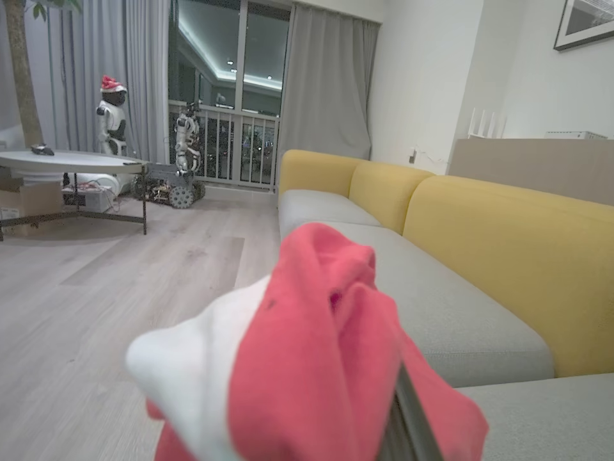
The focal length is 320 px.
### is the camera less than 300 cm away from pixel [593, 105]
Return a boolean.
True

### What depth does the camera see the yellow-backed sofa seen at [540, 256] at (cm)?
82 cm

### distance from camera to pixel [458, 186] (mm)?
1342 mm

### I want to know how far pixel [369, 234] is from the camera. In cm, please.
146 cm

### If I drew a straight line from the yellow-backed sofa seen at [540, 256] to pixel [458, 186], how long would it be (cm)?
58 cm

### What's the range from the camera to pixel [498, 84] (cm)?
182 cm

